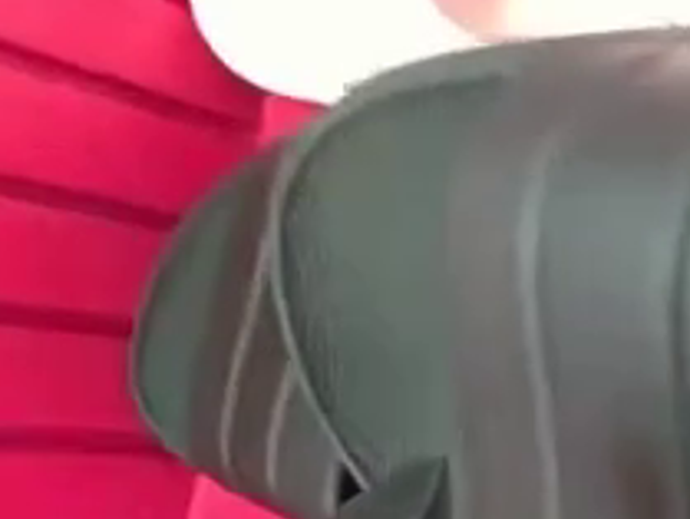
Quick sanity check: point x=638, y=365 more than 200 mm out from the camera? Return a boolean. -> False
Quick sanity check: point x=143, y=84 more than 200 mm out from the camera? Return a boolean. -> True
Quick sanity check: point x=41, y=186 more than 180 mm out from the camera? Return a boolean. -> True
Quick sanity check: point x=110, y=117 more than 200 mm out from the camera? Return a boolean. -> True
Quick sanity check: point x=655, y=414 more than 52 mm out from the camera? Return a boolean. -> True
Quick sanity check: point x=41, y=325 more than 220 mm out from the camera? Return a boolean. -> True
